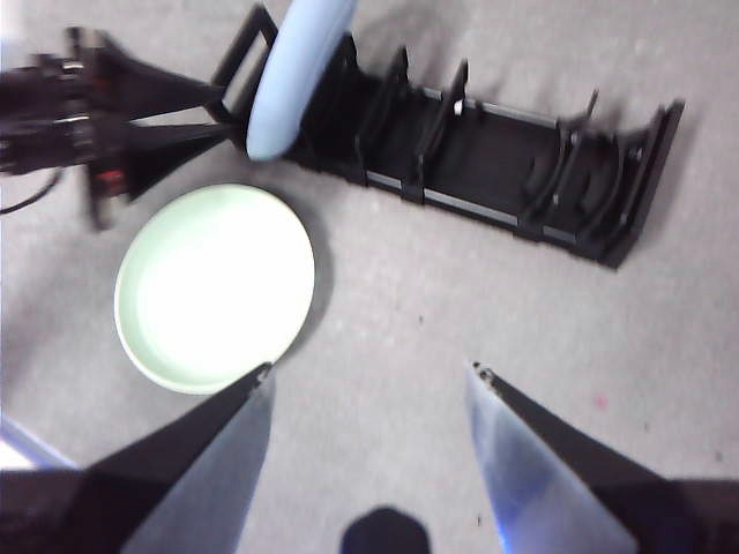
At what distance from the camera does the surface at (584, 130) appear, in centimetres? 45.4 centimetres.
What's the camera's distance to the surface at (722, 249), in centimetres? 44.0 centimetres.
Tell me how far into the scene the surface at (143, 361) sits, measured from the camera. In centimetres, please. 47.8 centimetres.
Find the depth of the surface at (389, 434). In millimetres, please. 444 millimetres.
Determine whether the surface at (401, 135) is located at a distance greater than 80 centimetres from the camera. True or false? False.
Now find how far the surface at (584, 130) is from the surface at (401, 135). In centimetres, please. 17.1 centimetres.
